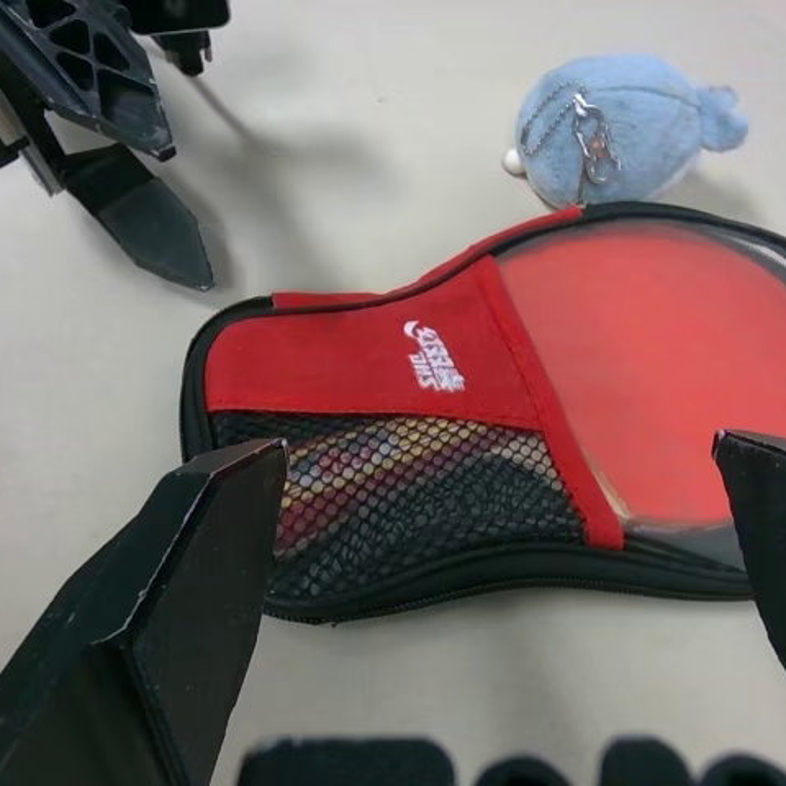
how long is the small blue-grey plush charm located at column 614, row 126 roughly 8.7 centimeters
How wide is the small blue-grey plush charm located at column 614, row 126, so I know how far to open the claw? roughly 5.6 centimeters
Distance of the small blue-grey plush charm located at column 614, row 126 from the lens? roughly 24.8 centimeters
